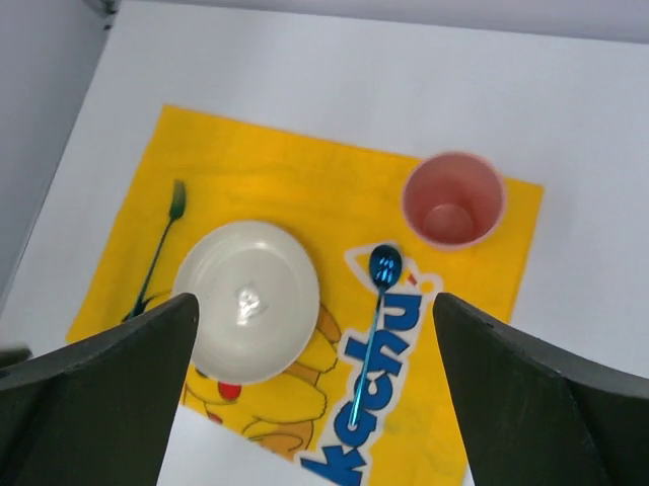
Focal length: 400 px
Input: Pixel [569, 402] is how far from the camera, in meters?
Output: 0.070 m
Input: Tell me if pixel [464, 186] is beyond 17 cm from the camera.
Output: yes
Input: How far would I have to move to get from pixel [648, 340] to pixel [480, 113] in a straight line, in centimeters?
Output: 30.4 cm
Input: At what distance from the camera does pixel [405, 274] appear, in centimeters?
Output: 46.5 cm
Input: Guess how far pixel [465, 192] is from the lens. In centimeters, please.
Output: 41.9 cm
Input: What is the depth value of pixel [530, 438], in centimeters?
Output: 8.3 cm
